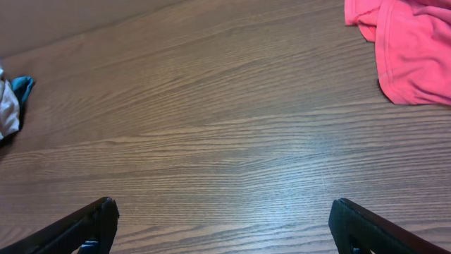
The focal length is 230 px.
<question>Camera frame question: should the TCP go up or down to point at the coral-red garment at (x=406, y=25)?
(1) up
(2) down</question>
<answer>(1)</answer>
<question>How far is the coral-red garment laterally from where the fingertips are?
(1) 27.5 cm to the left
(2) 27.5 cm to the right</question>
<answer>(2)</answer>
<question>The coral-red garment — how far ahead of the fingertips along the approach axis?
(1) 16.0 cm
(2) 30.6 cm</question>
<answer>(2)</answer>
